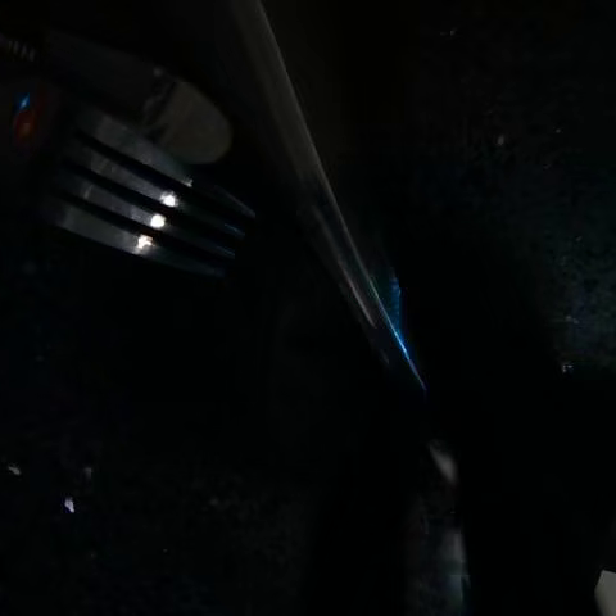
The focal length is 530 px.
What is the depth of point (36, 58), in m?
0.10
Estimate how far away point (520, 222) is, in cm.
10.3
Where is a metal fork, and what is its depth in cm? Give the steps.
Pixel: (119, 193)
Edges: (61, 160), (236, 248)
Size in pixels = √((236 − 61)² + (248 − 160)²) = 196 px
Real size ≈ 4.0 cm
Distance = focal length × real size ÷ size in pixels = 530 × 4.0 ÷ 196 = 10.8 cm
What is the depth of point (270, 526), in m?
0.12
